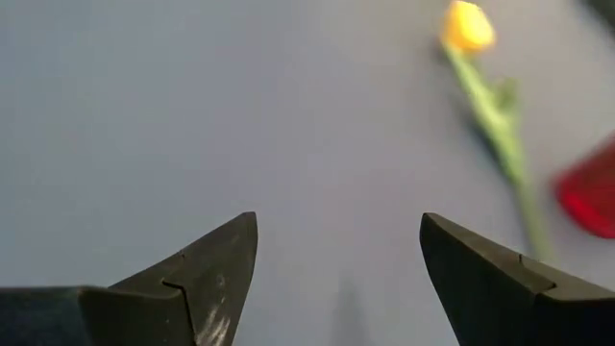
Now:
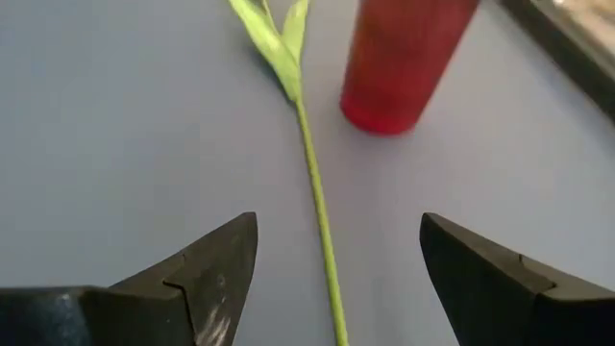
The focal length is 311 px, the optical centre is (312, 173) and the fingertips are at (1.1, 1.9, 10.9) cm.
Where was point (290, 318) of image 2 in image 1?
out of view
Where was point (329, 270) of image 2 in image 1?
out of view
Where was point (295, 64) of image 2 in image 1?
[516, 146]
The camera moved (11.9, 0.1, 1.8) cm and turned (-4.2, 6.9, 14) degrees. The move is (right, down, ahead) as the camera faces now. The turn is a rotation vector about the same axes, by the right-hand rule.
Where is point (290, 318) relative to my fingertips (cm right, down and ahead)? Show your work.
Same point in image 1: out of view, so can't triangulate
Depth by eye ≈ 13.7 cm
Right of the camera = (x - centre x) · depth / focal length = (290 - 312) · 13.7 / 311 = -1.0 cm
Down from the camera = (y - centre y) · depth / focal length = (318 - 173) · 13.7 / 311 = 6.4 cm
Offset = (right, down, depth) - fingertips = (-1.0, 6.4, 13.7) - (1.1, 1.9, 10.9) = (-2.1, 4.5, 2.8) cm
Between the fingers? no
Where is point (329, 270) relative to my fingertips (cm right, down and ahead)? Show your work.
Same point in image 1: out of view, so can't triangulate
Depth by eye ≈ 14.8 cm
Right of the camera = (x - centre x) · depth / focal length = (329 - 312) · 14.8 / 311 = 0.8 cm
Down from the camera = (y - centre y) · depth / focal length = (270 - 173) · 14.8 / 311 = 4.6 cm
Offset = (right, down, depth) - fingertips = (0.8, 4.6, 14.8) - (1.1, 1.9, 10.9) = (-0.3, 2.7, 3.9) cm
Between the fingers? no
